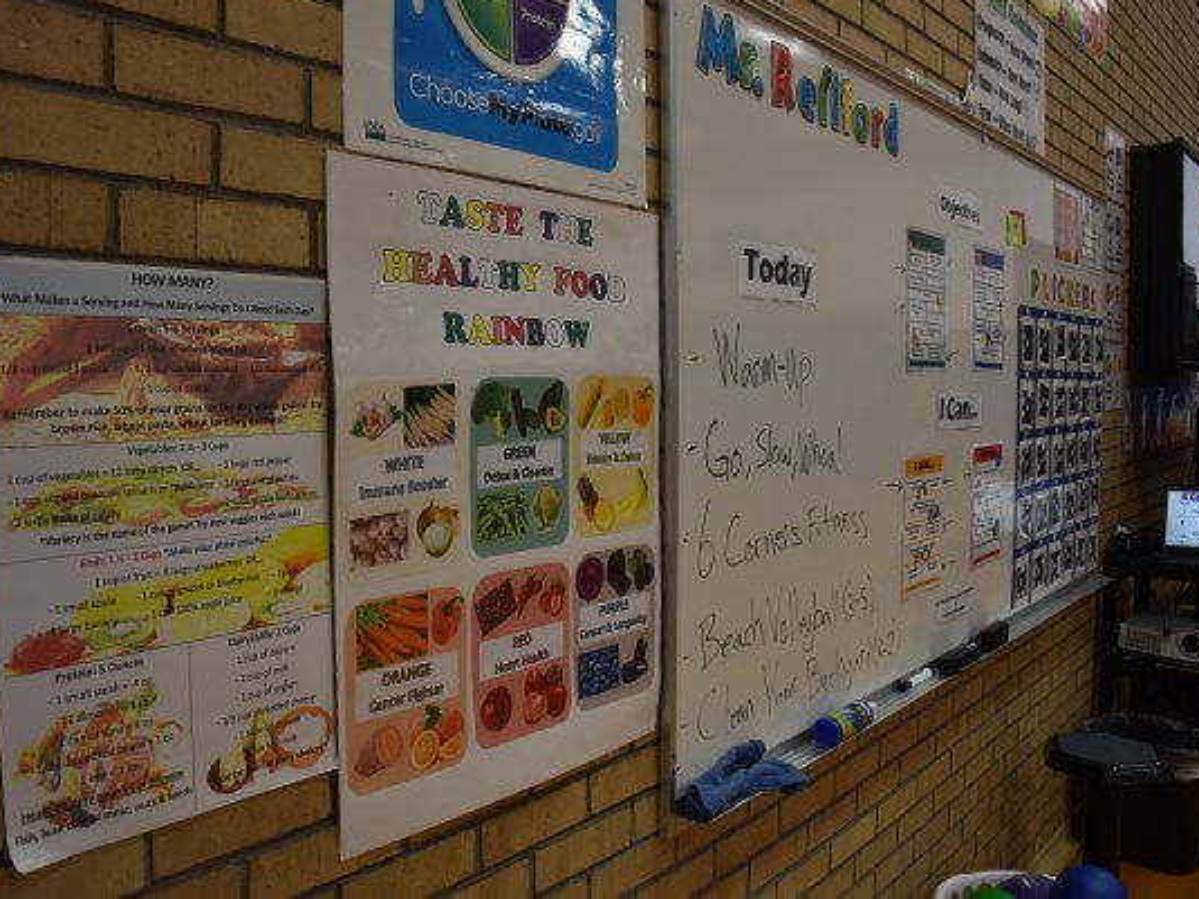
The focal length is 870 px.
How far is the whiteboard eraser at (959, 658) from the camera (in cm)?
218.8
